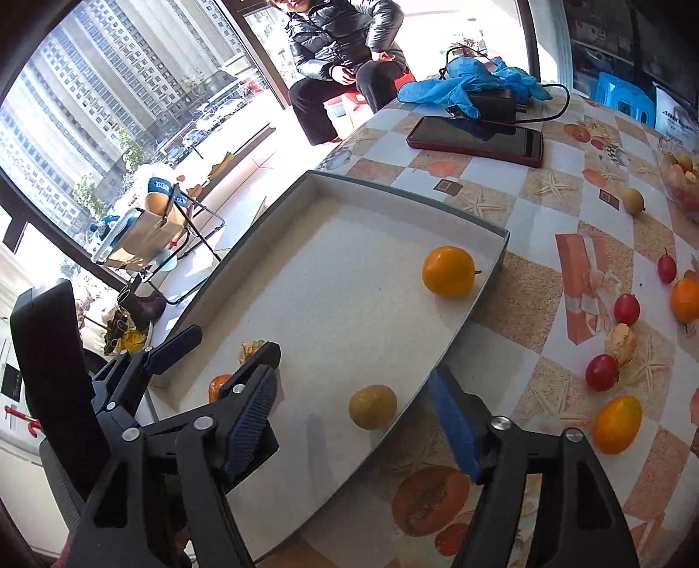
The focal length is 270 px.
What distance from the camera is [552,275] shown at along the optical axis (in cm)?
15.7

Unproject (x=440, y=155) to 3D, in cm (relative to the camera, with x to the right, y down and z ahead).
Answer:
(9.7, -15.9, 25.8)

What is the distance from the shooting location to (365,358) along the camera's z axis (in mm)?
180

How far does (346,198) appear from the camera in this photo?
0.252 meters

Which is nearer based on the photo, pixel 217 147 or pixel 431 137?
pixel 431 137

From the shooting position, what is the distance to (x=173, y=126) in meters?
1.538

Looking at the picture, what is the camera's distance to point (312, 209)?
0.894 feet

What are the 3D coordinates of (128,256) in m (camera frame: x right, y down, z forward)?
(-1.047, -0.199, 0.930)

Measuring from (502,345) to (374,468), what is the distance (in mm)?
113

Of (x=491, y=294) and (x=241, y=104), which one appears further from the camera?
(x=241, y=104)

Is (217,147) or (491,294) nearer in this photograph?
(491,294)

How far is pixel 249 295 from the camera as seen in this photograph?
0.804ft

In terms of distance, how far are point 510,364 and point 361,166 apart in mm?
257

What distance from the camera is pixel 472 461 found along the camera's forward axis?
0.211ft

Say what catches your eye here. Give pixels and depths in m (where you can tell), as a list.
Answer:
- orange (448, 271): 0.158 m
- glass fruit bowl (681, 174)
- tan round fruit (373, 406): 0.142 m
- phone (475, 139): 0.241 m
- husk fruit (623, 343)

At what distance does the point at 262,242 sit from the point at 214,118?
2160 millimetres

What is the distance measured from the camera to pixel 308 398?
0.180m

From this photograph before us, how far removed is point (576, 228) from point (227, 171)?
1804mm
